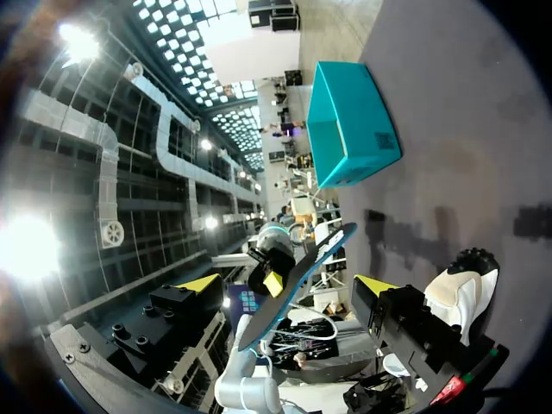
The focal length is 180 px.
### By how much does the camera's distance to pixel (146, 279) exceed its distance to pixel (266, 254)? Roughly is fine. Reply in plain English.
Estimated 3.4 meters.

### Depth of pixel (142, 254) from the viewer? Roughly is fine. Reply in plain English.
Pixel (142, 254) sits about 3.8 meters away.

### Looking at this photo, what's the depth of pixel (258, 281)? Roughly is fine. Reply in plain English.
It's 0.4 meters away.

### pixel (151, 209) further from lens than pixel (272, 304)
Yes.

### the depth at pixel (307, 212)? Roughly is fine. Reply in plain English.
The depth is 2.9 meters.

